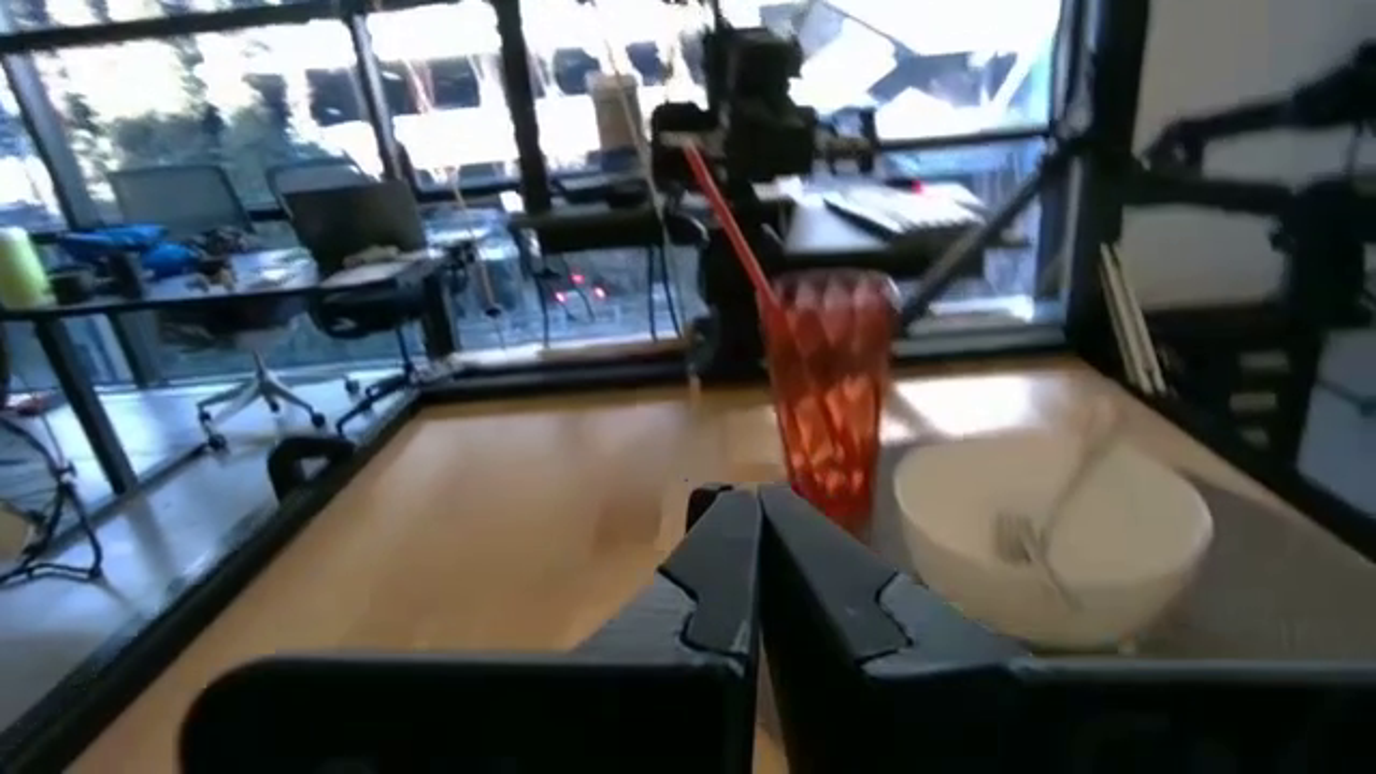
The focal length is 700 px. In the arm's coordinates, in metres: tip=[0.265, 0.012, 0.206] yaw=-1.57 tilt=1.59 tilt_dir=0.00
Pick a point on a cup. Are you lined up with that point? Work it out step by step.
Cup: at (833, 392)
Spot straight below the gripper: below the image
Offset right in the image ≈ 0.070 m
Offset up in the image ≈ 0.326 m
Image right, in the arm's axes = (cos(yaw), sin(yaw)) = (cos(-1.57), sin(-1.57)) = (0.001, -1.000)
Image up, in the arm's axes = (-sin(yaw), cos(yaw)) = (1.000, 0.001)
Move = offset right * image right + offset up * image up = 0.070 * (0.001, -1.000) + 0.326 * (1.000, 0.001) = (0.326, -0.070) m
Goal = tip + move = (0.265, 0.012) + (0.326, -0.070) = (0.591, -0.058) m
Length of the move = sqrt(0.326^2 + (-0.070)^2) = 0.333 m
Lined up (within 0.02 m)? 0.333 >= 0.02, so no
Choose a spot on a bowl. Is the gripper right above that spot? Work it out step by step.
Bowl: at (1054, 527)
Spot straight below the gripper: below the image
Offset right in the image ≈ 0.194 m
Offset up in the image ≈ 0.276 m
Image right, in the arm's axes = (cos(yaw), sin(yaw)) = (cos(-1.57), sin(-1.57)) = (0.001, -1.000)
Image up, in the arm's axes = (-sin(yaw), cos(yaw)) = (1.000, 0.001)
Move = offset right * image right + offset up * image up = 0.194 * (0.001, -1.000) + 0.276 * (1.000, 0.001) = (0.276, -0.194) m
Goal = tip + move = (0.265, 0.012) + (0.276, -0.194) = (0.541, -0.182) m
Length of the move = sqrt(0.276^2 + (-0.194)^2) = 0.337 m
Lined up (within 0.02 m)? 0.337 >= 0.02, so no
